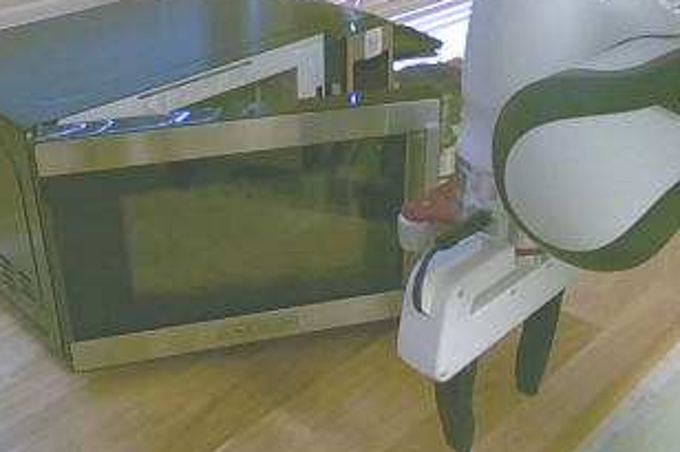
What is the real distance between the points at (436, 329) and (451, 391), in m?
0.088
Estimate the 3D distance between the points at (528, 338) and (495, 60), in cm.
25.4
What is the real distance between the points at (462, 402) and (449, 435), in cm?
4.5
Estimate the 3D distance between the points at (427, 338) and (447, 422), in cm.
11.4
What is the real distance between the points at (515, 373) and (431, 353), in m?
0.177
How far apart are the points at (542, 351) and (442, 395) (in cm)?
9.8
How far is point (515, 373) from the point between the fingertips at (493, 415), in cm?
4.2
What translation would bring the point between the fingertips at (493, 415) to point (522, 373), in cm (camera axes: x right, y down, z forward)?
2.6, -2.5, 2.2
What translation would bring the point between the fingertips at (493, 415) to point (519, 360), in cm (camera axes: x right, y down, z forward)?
2.4, -3.6, 2.0
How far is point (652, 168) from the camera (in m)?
0.383
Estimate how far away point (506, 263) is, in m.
0.558
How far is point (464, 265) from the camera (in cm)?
53.3
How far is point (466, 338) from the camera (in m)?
0.550
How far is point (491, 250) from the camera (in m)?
0.550
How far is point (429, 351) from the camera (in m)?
0.536
